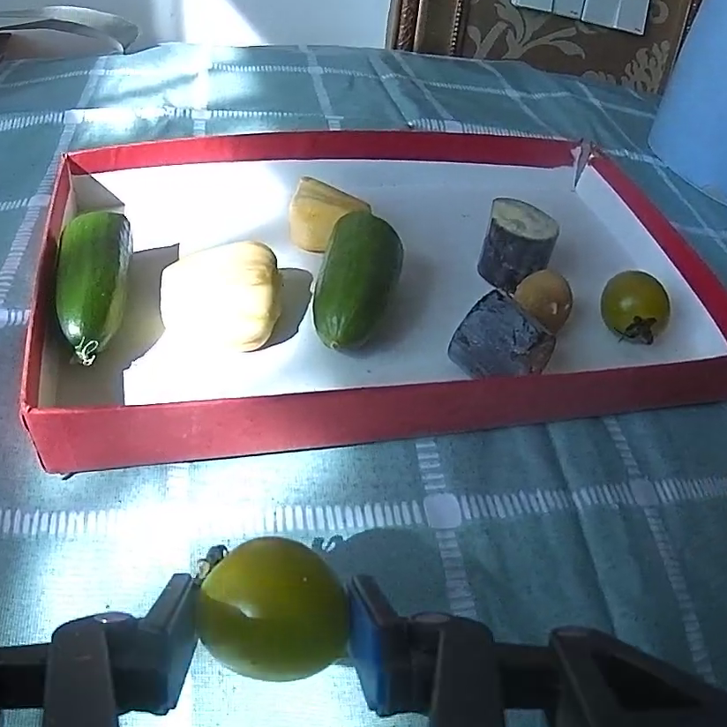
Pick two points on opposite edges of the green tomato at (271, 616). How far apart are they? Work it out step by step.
True size ≈ 3.2 cm
Endpoints: (271, 536), (271, 681)
Size in pixels = 681 - 536 = 145 px
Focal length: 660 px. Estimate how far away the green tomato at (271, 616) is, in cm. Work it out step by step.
Distance from the camera = focal length * true size / size in pixels = 660 * 3.2 / 145 = 14.6 cm
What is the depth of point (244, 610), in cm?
13.3
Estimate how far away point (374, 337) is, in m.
0.274
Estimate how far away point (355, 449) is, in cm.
24.0
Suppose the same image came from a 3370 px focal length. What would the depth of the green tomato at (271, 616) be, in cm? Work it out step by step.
Distance from the camera = focal length * true size / size in pixels = 3370 * 3.2 / 145 = 74.4 cm
